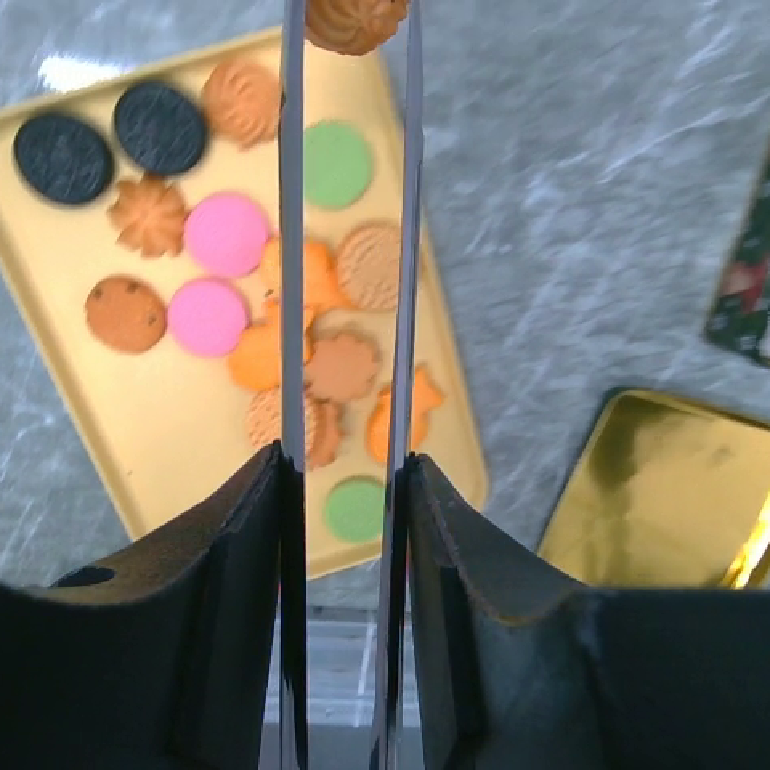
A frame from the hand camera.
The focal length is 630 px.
Would the orange cookie near (x=125, y=313) make it through a 100 mm-wide passage? Return a boolean.
=> True
Ranking the orange cookie near (x=125, y=313) and the yellow tray near (x=688, y=493) by distance from the camera, which comes out farther?
=> Of the orange cookie near (x=125, y=313) and the yellow tray near (x=688, y=493), the one farther from the camera is the yellow tray.
